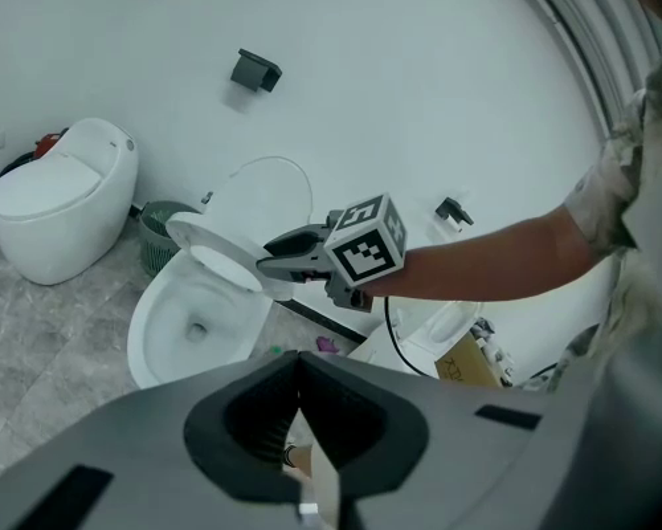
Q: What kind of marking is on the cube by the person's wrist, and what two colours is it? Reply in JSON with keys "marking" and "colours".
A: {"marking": "square fiducial marker patterns", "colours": ["black", "white"]}
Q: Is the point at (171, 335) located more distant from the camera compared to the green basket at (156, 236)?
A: No
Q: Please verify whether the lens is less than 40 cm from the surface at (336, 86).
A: No
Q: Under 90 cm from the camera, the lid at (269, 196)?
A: Yes
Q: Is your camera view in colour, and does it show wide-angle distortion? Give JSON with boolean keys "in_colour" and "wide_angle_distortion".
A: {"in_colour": true, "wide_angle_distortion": true}
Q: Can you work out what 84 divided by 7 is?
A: 12
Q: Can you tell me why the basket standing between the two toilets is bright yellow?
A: It's actually dark green, not yellow.
